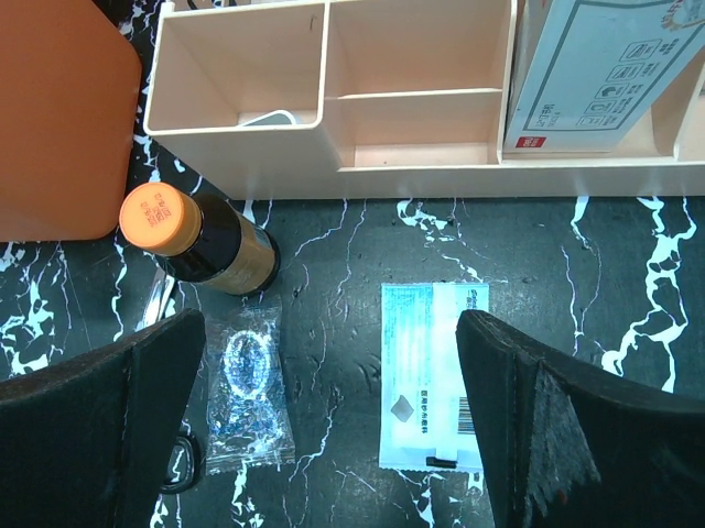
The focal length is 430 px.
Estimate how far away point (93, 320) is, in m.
0.281
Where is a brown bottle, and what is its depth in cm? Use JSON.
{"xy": [204, 242], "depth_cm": 19.2}
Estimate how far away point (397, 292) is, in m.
0.248
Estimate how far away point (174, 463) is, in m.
0.254
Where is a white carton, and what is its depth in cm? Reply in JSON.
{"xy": [593, 61], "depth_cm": 15.0}
